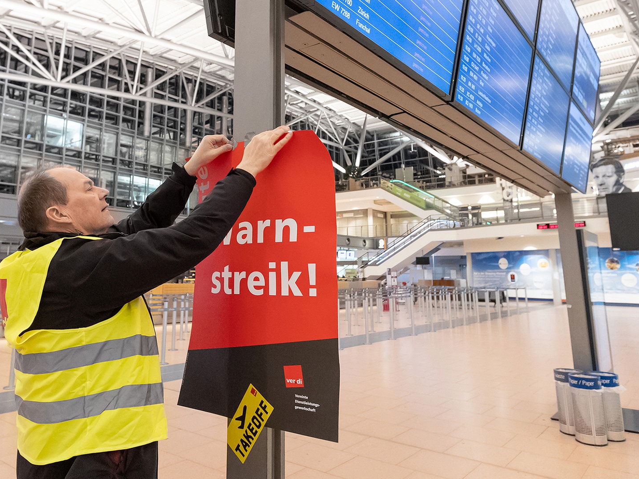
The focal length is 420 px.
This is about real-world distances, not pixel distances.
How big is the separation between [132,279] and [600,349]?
512cm

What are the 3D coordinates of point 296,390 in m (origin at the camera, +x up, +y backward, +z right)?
(-0.40, -1.11, -0.06)

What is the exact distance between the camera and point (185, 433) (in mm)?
3823

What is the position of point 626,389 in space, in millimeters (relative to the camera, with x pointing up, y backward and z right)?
(-1879, -5473, 3837)

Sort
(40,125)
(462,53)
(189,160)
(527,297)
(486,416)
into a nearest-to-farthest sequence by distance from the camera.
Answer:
(189,160) → (462,53) → (486,416) → (40,125) → (527,297)

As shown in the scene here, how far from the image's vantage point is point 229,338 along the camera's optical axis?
1.25m

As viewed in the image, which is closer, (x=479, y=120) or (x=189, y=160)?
(x=189, y=160)

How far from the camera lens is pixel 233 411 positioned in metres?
1.22

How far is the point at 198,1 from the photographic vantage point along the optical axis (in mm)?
14591

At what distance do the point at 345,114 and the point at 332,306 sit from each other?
97.0ft

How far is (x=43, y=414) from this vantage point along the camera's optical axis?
1.10m

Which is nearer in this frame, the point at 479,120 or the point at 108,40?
the point at 479,120

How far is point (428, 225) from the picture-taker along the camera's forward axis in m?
21.5

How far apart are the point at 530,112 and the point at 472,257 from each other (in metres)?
20.5

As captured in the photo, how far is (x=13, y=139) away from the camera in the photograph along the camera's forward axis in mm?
17488

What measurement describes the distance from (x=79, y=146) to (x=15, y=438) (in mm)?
18903

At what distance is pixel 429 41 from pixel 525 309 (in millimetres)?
17756

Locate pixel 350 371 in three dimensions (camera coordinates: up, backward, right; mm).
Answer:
(-2023, -6532, 473)

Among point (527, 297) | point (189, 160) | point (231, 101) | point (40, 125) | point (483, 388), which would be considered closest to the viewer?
point (189, 160)

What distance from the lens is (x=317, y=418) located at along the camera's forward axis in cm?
107

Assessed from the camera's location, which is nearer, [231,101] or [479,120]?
[479,120]

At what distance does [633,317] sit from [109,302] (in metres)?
17.6

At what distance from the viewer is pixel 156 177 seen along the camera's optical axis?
2225 cm
